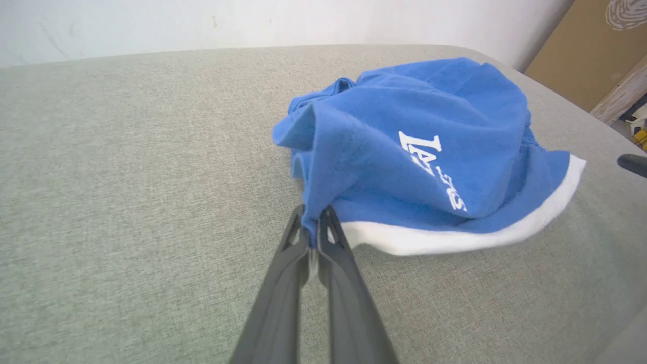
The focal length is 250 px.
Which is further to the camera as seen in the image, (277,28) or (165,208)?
(277,28)

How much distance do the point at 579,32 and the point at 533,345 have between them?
1.002 metres

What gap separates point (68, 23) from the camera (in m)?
0.383

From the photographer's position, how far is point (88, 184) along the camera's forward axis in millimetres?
160

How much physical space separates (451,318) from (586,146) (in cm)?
31.8

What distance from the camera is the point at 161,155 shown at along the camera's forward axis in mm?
184

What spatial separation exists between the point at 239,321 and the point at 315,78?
0.848 feet

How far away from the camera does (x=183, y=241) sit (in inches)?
5.75

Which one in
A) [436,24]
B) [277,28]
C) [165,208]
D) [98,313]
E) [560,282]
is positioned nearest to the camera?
[98,313]

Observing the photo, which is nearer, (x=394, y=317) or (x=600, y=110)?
(x=394, y=317)

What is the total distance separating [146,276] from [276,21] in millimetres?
520

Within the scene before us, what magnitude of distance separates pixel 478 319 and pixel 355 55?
0.346 meters

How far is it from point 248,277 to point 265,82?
21.3 cm

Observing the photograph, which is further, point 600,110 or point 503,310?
point 600,110

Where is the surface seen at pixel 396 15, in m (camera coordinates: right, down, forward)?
(0.176, -0.378, 0.583)

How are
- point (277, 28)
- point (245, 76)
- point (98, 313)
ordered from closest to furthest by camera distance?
point (98, 313), point (245, 76), point (277, 28)

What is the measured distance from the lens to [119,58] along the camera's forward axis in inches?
11.04

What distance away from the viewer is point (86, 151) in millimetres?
178

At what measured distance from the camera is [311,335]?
0.132m

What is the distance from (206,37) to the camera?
0.476 m

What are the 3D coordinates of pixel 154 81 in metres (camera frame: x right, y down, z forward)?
(-0.174, -0.097, 0.256)

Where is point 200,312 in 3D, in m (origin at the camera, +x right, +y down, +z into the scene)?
(-0.063, 0.071, 0.128)

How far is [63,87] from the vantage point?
0.235 m
